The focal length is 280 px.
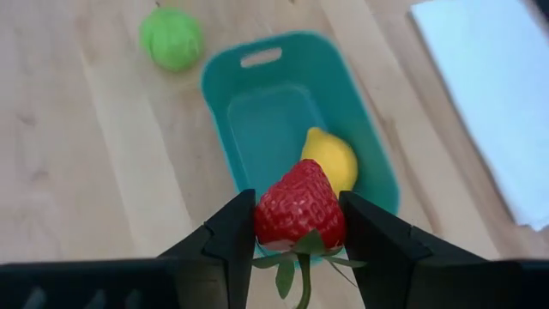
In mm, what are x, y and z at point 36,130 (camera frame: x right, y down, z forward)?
(-196, -21, 224)

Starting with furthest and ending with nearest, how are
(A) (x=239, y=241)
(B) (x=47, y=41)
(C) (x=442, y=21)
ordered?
(C) (x=442, y=21)
(B) (x=47, y=41)
(A) (x=239, y=241)

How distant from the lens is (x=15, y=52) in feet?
0.777

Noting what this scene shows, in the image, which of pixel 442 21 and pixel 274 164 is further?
pixel 442 21

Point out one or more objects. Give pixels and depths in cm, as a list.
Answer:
- yellow lemon [334,159]: 19.9 cm
- red strawberry [299,207]: 8.6 cm

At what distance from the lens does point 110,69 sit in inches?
9.49

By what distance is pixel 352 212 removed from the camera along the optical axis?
0.091 meters

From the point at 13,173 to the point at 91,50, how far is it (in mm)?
119

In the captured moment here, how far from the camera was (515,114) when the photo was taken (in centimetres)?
26.1

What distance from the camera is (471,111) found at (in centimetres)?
25.9

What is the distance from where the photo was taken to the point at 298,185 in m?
0.093

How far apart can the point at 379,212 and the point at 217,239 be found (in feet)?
0.161

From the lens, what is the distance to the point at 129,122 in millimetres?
232

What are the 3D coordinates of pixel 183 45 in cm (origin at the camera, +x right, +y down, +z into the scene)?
(-7.5, -8.9, 22.1)

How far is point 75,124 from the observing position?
0.748 ft

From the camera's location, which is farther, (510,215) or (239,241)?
(510,215)

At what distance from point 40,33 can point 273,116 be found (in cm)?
21.8

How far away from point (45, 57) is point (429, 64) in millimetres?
351
